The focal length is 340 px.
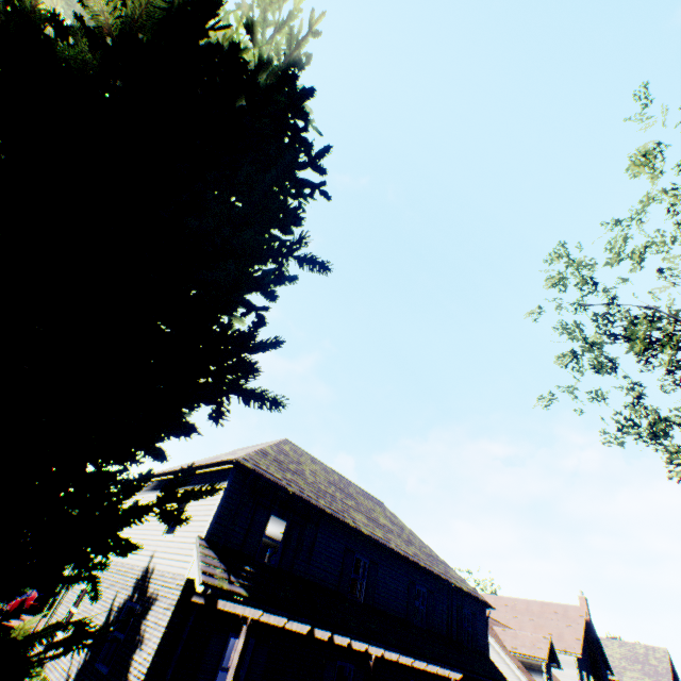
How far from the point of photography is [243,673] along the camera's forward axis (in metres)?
10.3

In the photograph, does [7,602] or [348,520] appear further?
[7,602]

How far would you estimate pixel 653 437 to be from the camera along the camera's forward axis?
13289 mm

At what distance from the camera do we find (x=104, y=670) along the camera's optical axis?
9695 millimetres

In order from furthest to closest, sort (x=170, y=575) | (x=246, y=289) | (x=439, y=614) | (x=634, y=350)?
(x=439, y=614)
(x=634, y=350)
(x=170, y=575)
(x=246, y=289)

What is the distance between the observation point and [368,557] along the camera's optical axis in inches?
610

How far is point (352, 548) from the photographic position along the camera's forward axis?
1495 cm

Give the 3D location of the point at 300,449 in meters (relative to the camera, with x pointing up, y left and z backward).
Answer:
(-6.63, 2.43, -20.70)

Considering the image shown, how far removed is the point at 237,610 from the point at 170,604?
282 centimetres

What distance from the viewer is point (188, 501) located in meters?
1.24

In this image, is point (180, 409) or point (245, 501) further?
point (245, 501)

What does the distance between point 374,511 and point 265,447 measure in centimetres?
903

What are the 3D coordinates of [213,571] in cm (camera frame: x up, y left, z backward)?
(-655, 360, -964)

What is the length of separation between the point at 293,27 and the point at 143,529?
660 inches

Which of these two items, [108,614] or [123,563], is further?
[123,563]

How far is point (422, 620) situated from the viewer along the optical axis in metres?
16.9

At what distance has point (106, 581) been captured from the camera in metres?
13.0

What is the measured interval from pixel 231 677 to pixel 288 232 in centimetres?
927

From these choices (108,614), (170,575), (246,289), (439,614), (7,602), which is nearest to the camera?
(246,289)

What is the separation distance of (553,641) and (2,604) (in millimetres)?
54553

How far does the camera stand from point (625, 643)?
43562 mm

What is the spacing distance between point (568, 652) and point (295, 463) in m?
33.4

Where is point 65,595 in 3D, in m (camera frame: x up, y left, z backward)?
(-11.00, 11.88, -14.70)
